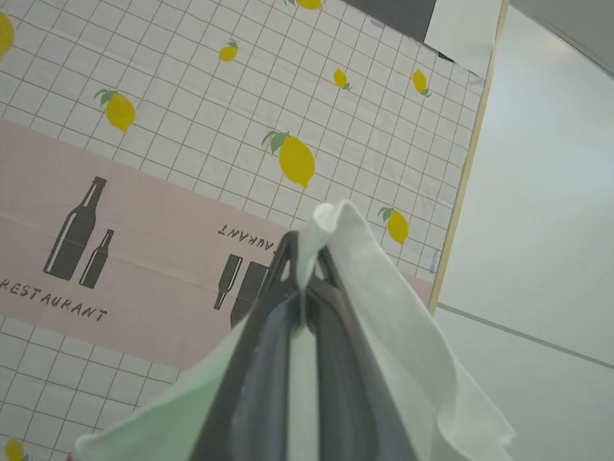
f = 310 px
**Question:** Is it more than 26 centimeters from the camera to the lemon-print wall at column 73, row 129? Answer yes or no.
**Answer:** yes

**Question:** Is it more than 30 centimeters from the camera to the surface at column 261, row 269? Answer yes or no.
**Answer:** yes

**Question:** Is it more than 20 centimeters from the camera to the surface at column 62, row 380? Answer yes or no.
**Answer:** yes

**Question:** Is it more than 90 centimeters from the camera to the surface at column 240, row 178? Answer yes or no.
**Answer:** no

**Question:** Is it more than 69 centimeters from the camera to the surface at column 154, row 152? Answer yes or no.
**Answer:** no

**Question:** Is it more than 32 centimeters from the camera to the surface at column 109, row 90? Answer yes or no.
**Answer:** yes

